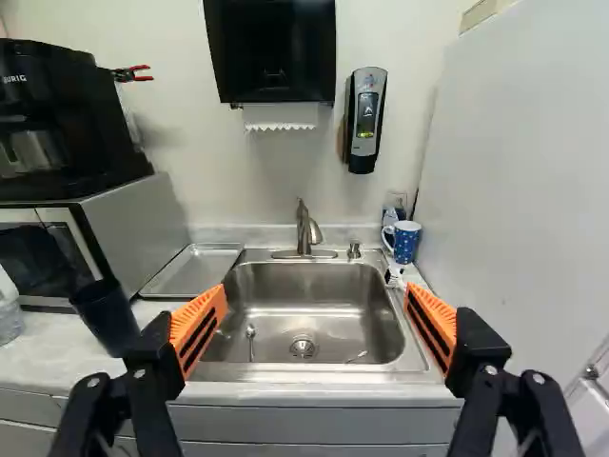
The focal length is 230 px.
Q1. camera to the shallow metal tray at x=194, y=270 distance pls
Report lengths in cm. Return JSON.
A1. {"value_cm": 82.0}

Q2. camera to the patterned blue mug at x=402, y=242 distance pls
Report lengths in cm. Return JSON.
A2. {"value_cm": 78.7}

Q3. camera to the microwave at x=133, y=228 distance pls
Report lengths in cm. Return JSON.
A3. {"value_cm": 65.5}

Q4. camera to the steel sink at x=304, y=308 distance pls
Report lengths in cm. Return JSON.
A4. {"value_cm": 90.1}

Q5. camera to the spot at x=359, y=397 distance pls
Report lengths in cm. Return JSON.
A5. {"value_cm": 44.1}

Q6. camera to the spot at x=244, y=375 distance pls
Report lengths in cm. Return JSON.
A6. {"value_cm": 47.6}

